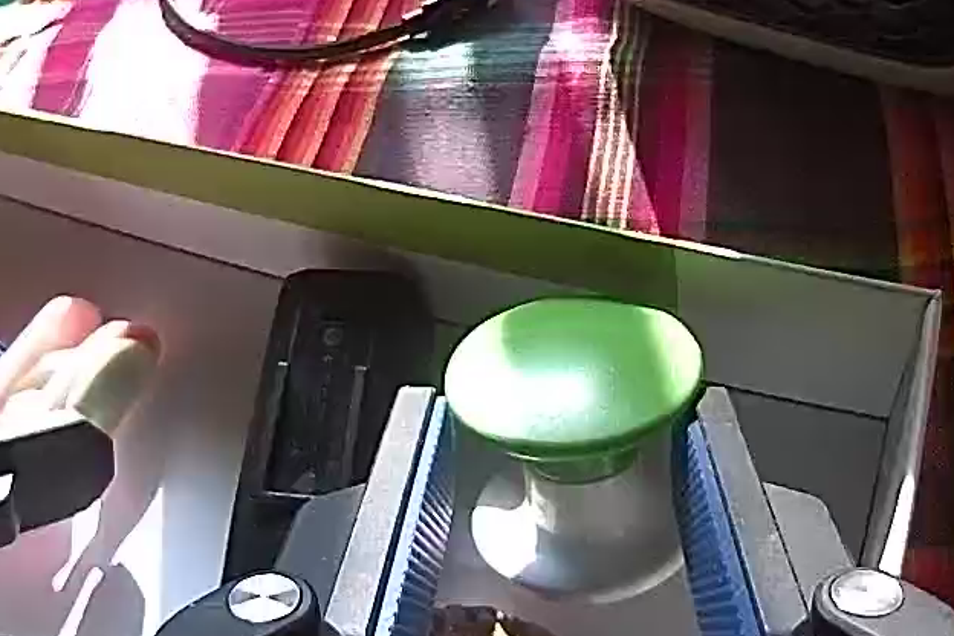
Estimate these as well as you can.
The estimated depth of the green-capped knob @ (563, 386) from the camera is 12.1 centimeters.
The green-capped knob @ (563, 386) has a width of 3.4 centimeters.
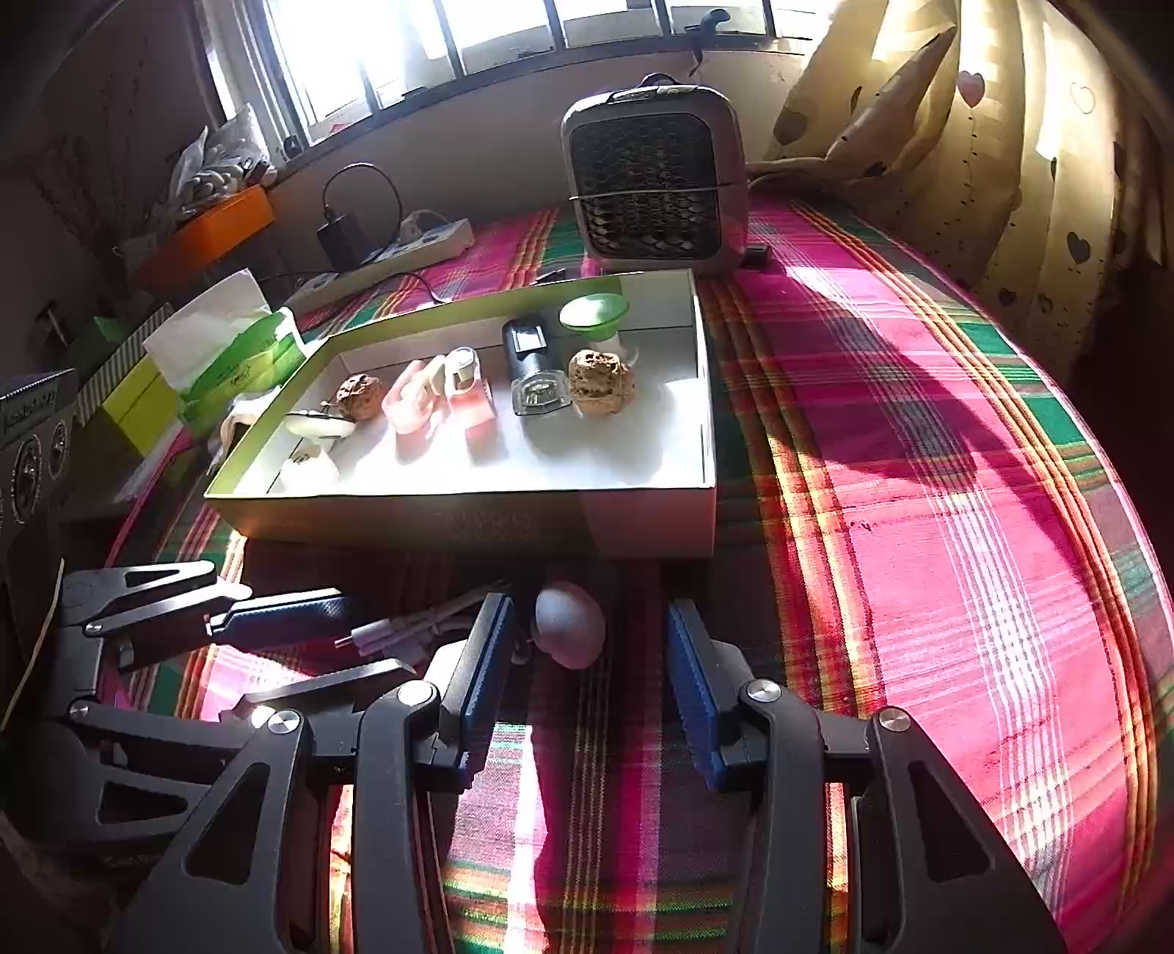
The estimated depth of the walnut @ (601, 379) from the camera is 17.4 centimeters.
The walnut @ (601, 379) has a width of 2.6 centimeters.
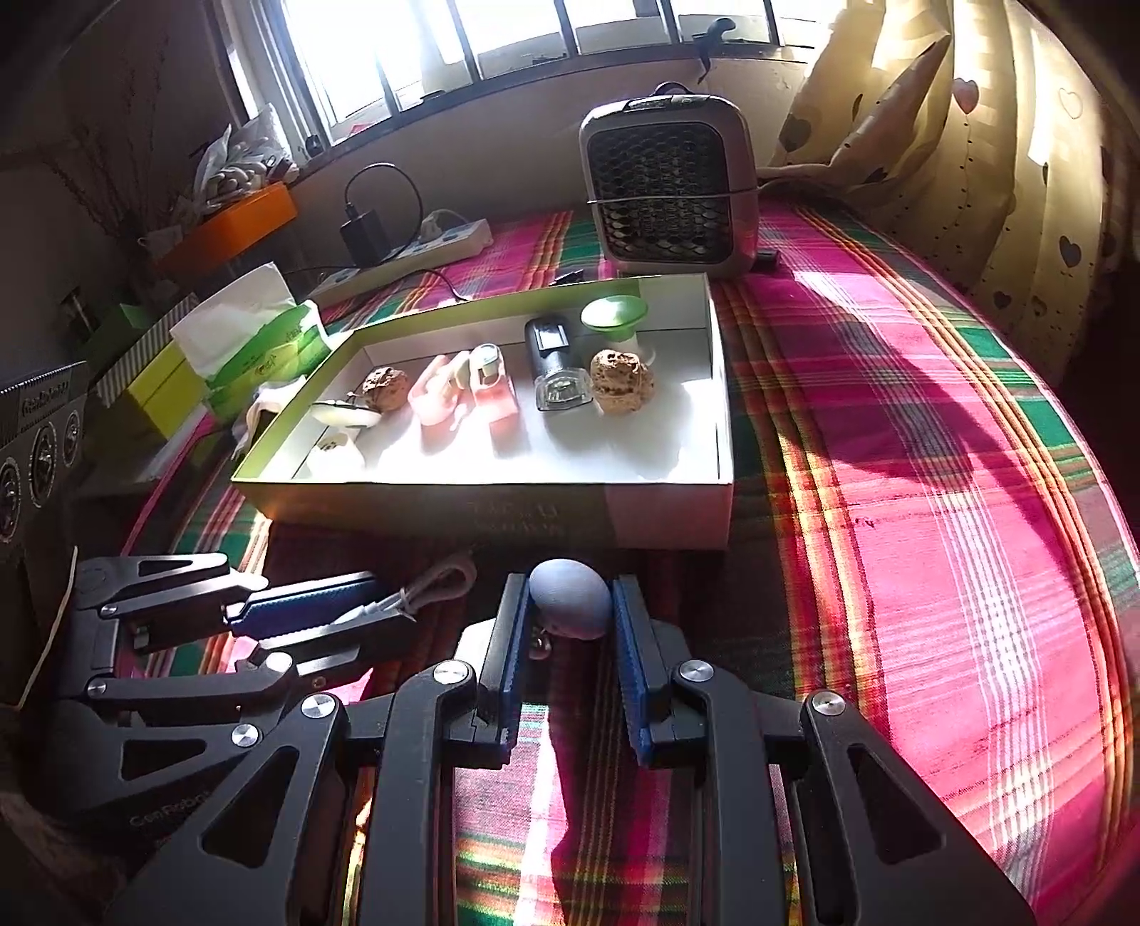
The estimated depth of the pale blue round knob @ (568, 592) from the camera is 10.9 centimeters.
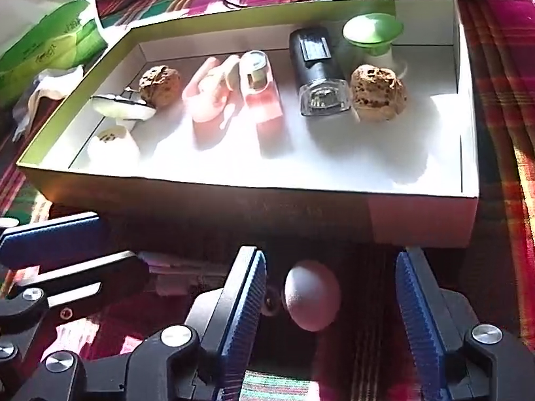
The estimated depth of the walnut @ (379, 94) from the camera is 18.5 centimeters.
